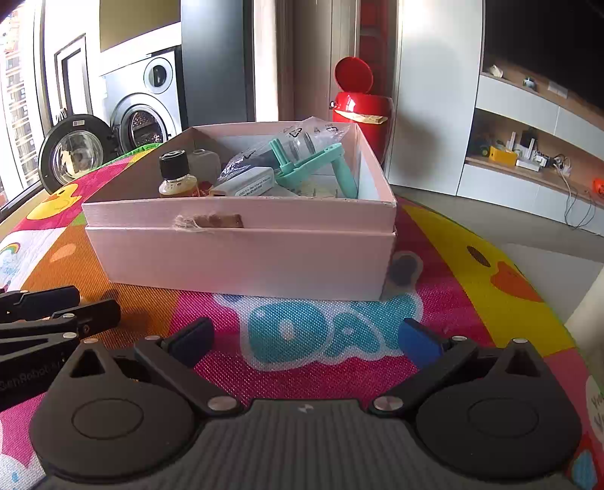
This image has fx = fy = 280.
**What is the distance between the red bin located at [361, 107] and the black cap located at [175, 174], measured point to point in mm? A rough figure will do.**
approx. 991 mm

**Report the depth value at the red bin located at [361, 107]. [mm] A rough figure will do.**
approx. 964 mm

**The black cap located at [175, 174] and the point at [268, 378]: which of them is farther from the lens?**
the black cap located at [175, 174]

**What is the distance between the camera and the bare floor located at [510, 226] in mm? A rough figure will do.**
approx. 1268 mm

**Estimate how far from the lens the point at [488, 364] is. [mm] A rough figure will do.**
approx. 72 mm

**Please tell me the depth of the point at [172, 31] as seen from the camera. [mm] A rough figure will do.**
approx. 859 mm

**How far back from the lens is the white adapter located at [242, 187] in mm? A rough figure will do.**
approx. 208 mm

